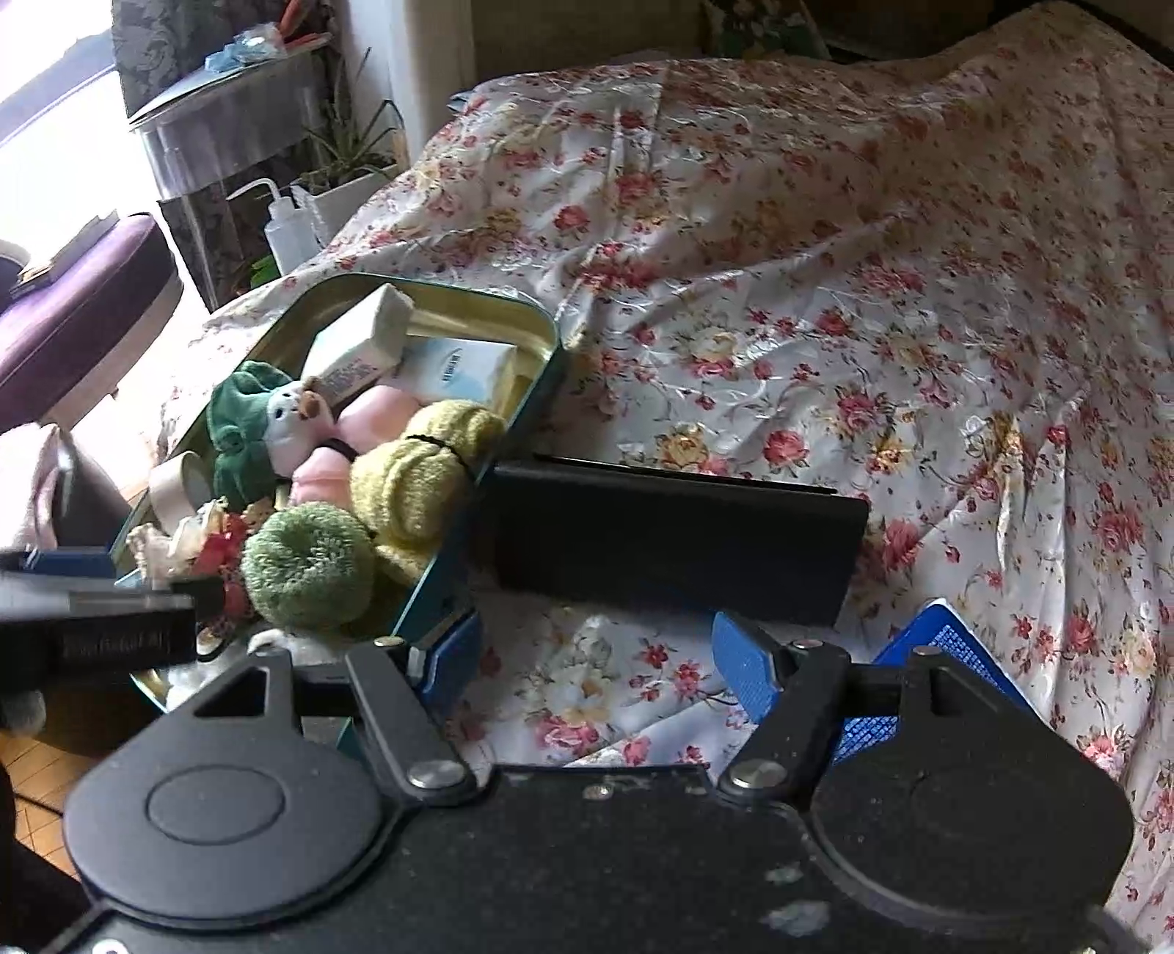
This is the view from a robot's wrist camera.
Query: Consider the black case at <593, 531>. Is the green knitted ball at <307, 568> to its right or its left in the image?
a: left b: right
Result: a
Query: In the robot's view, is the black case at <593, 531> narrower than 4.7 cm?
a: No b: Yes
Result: a
